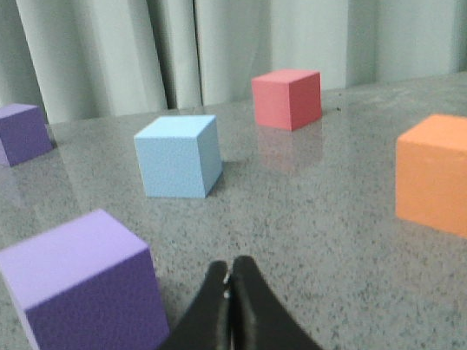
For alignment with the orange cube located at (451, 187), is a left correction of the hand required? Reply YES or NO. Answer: NO
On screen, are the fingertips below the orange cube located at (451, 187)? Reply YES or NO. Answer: YES
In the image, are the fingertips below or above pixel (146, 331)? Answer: above
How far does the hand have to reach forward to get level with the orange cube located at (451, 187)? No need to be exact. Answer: about 6 inches
